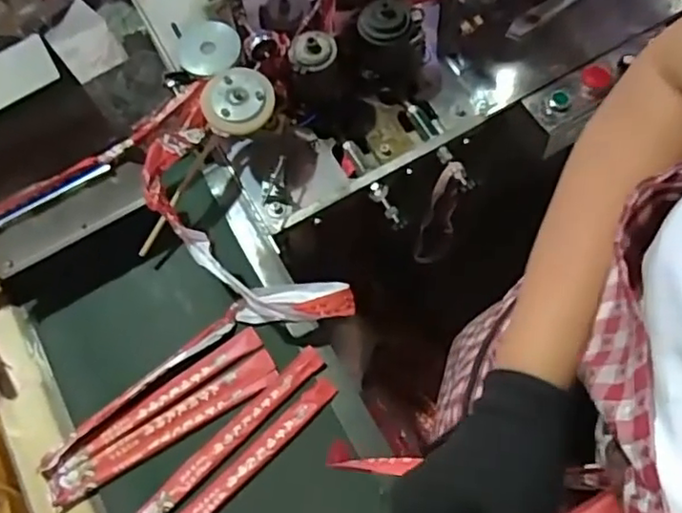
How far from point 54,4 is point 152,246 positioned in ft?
4.045

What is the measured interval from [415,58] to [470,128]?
5.32 inches

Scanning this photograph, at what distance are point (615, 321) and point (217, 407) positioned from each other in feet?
1.880

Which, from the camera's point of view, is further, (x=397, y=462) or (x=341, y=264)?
(x=341, y=264)

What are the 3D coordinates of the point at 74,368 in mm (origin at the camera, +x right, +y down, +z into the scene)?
(-351, 147, 818)

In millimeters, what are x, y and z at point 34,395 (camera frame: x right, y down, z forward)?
(-394, 178, 799)

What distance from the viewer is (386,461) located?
0.487 m

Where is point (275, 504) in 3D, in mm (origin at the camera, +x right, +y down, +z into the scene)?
(-83, 313, 788)

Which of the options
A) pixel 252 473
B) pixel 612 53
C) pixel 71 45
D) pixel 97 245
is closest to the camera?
pixel 252 473

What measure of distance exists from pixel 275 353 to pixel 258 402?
0.066m

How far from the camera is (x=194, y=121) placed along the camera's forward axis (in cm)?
80.0

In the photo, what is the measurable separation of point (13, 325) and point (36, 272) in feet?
0.281

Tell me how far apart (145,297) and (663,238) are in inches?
28.28

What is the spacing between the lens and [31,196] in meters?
0.788

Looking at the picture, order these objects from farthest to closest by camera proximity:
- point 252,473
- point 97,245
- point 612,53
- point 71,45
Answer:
point 71,45
point 612,53
point 97,245
point 252,473

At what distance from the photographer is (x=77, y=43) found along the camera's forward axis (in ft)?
4.226

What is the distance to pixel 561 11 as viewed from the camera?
3.102 feet

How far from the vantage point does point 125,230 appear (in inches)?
32.24

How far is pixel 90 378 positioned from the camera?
32.41 inches

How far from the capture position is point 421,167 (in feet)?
2.871

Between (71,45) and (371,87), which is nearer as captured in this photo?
(371,87)

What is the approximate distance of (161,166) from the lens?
0.782 metres

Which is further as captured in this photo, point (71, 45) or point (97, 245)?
point (71, 45)
